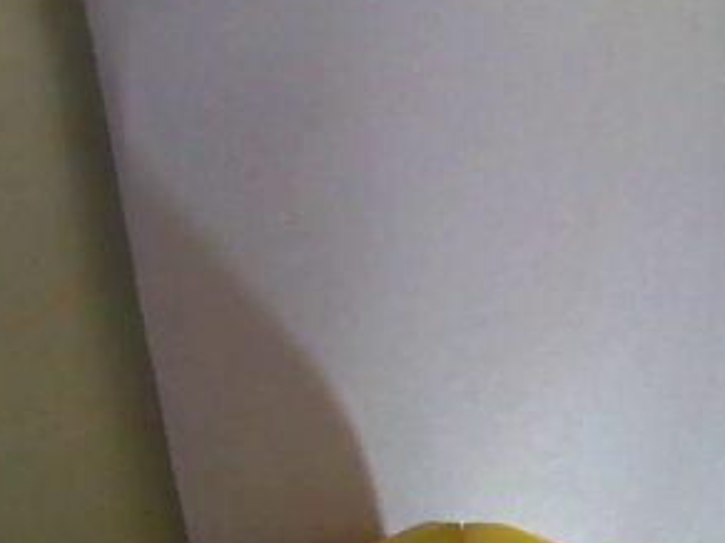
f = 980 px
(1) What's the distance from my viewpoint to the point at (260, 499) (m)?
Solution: 0.093 m
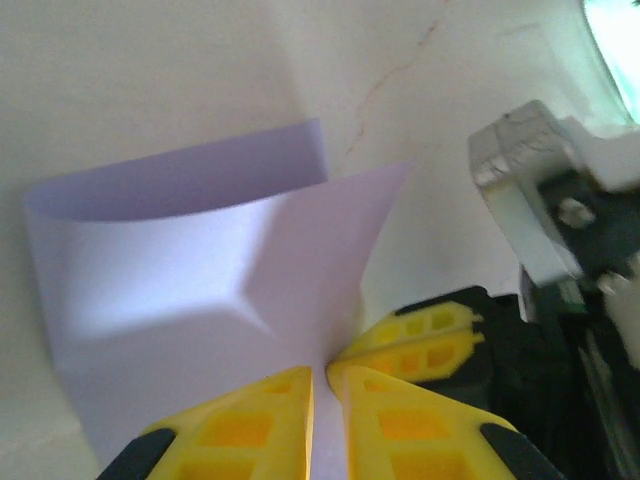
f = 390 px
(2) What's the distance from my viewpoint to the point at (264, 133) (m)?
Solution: 0.129 m
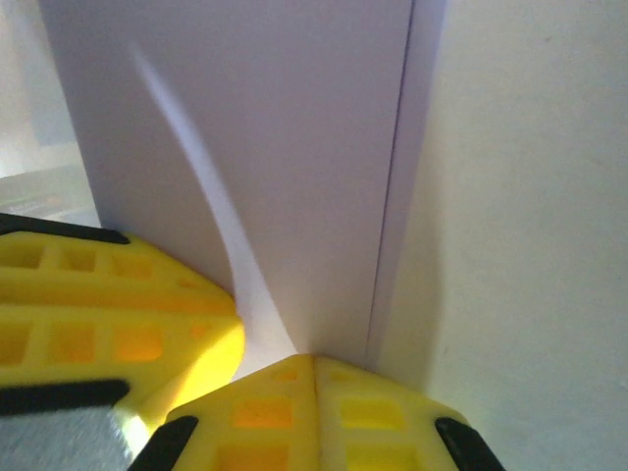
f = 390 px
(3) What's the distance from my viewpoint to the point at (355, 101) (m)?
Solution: 0.060 m
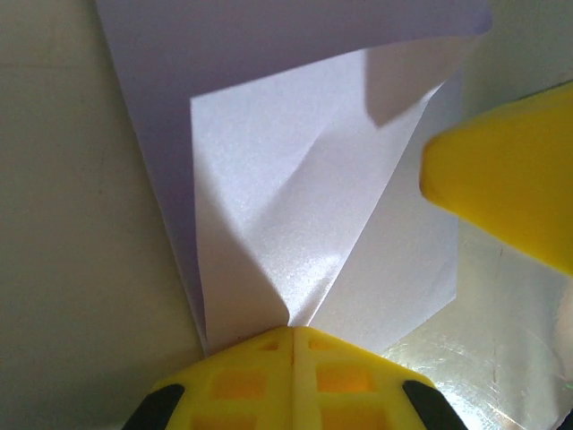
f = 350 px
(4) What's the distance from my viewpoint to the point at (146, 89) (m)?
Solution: 0.061 m
